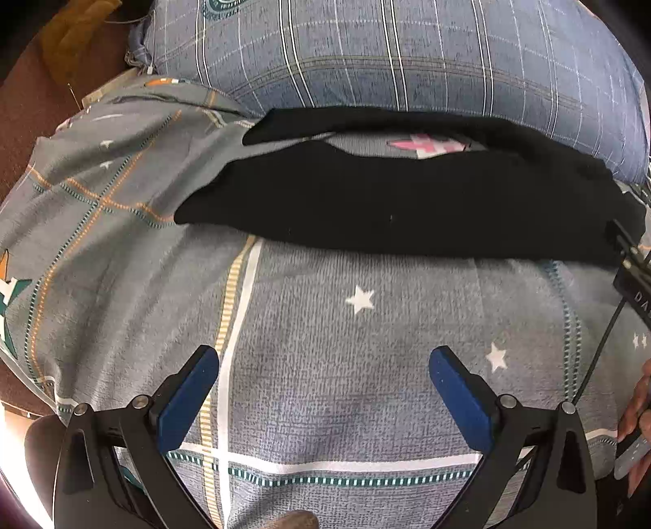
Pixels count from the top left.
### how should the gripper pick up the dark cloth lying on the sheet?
Pinch a raised fold or edge of the cloth lightly and lift straight up, so the sheet underneath isn't grabbed too.

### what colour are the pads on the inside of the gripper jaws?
The pads are dark blue.

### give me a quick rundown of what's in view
An open two-jaw gripper points at a grey sheet with white stars and stitched-look lines. A long black piece of fabric lies across the sheet, with a blue striped bundle or pillow behind it. Part of a person's hand shows at the right edge.

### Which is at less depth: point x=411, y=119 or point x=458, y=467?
Point x=458, y=467 is closest.

